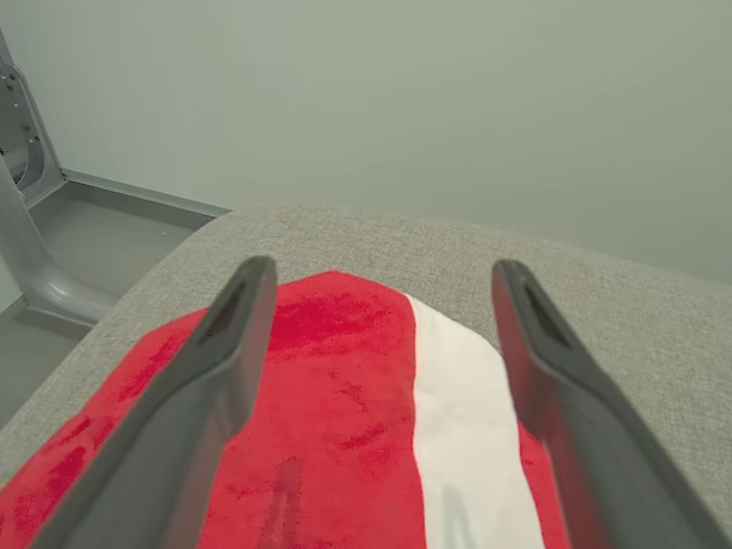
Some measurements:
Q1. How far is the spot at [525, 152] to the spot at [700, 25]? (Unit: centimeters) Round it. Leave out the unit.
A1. 19

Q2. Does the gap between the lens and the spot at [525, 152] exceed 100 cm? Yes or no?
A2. no

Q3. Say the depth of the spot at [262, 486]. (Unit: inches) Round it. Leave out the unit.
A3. 6

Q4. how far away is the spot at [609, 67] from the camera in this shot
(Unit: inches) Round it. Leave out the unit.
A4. 19

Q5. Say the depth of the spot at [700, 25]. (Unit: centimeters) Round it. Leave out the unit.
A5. 43

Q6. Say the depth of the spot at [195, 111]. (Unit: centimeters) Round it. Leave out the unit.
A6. 65

